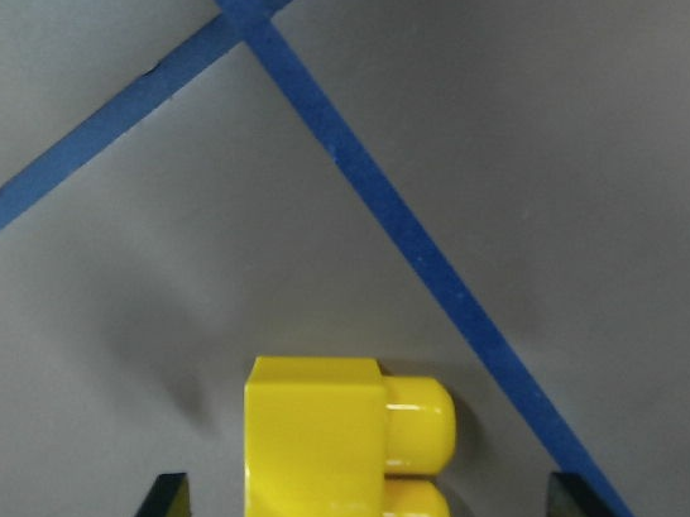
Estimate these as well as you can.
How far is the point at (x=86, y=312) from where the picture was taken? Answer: 7.0 inches.
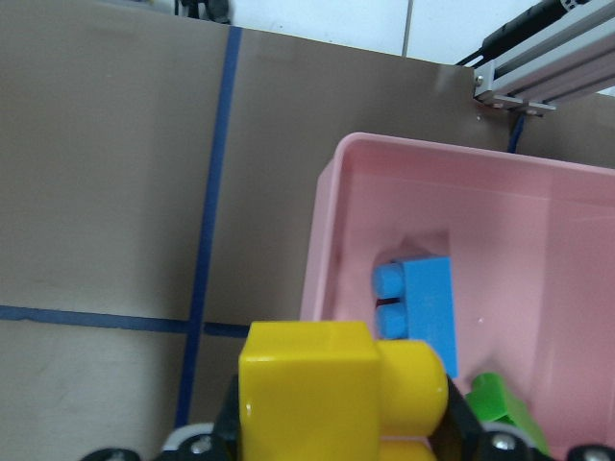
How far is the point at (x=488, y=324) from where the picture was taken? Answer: 15.1 inches.
